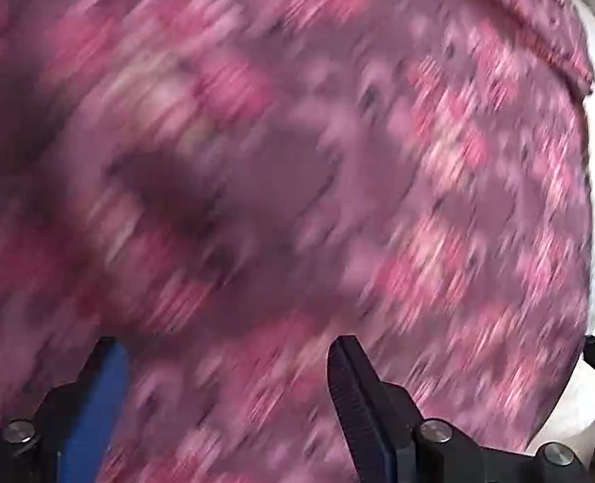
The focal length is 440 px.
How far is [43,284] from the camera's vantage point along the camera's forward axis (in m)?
0.11

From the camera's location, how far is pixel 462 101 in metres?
0.21

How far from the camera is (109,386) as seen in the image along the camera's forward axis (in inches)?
3.71

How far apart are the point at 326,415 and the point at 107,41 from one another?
0.527 ft

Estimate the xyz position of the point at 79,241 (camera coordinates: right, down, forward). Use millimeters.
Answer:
(-62, 0, 115)

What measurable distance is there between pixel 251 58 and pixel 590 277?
14.87 inches

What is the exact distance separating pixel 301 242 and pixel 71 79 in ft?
0.31

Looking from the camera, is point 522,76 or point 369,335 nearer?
point 369,335

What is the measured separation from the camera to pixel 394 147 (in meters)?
0.18

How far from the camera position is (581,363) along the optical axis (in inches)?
15.57

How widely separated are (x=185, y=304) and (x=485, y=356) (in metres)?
0.20

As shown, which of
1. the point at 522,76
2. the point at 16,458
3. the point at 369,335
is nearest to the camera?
the point at 16,458

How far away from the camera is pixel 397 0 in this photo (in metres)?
0.18

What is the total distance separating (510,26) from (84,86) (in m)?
0.25

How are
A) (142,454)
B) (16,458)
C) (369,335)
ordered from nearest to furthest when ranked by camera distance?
1. (16,458)
2. (142,454)
3. (369,335)

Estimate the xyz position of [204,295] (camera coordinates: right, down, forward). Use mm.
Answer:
(-30, 18, 141)

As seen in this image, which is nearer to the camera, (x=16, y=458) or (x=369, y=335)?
(x=16, y=458)

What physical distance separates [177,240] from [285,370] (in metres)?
0.07

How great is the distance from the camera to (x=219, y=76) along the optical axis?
132 millimetres

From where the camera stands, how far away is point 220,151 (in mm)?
135

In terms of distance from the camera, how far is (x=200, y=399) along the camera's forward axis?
14.5cm

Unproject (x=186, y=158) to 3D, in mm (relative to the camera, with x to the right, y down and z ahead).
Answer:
(-33, -25, 129)

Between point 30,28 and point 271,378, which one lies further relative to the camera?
point 271,378
